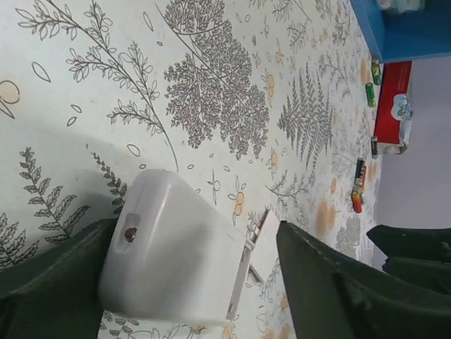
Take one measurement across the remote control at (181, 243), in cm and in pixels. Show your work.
True span: about 5.1 cm
Endpoints: (160, 321), (196, 192)
Span in pixels = sqrt((196 - 160)^2 + (321 - 192)^2) = 134 px
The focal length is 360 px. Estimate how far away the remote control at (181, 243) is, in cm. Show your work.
Depth = focal length * true span / span in pixels = 360 * 5.1 / 134 = 13.7 cm
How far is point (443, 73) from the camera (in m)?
0.731
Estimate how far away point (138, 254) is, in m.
0.118
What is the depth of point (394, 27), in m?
0.579
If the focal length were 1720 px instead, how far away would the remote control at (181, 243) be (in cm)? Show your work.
Depth = focal length * true span / span in pixels = 1720 * 5.1 / 134 = 65.5 cm
